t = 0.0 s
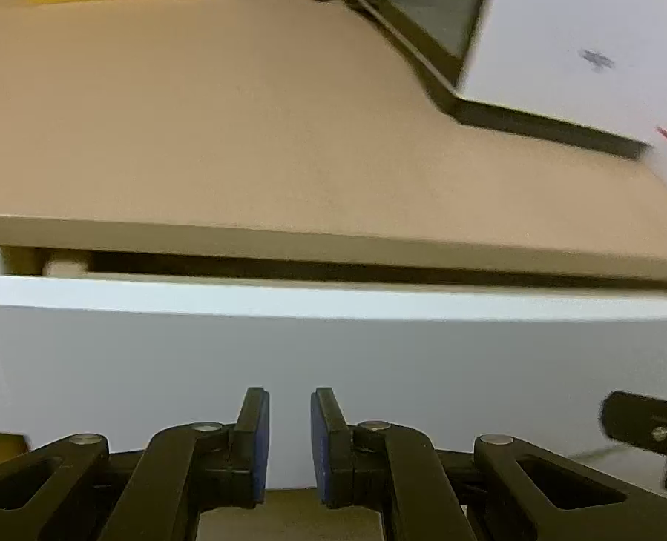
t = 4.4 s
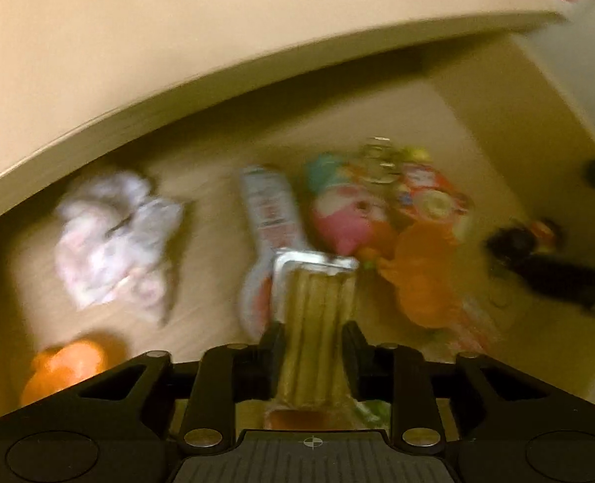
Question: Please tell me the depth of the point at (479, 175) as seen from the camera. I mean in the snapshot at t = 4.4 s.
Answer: 257 mm

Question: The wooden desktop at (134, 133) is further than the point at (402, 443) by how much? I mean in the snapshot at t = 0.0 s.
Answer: 165 mm

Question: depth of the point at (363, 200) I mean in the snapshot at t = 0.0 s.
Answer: 258 mm

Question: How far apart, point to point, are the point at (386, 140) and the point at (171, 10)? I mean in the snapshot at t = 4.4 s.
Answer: 180 mm

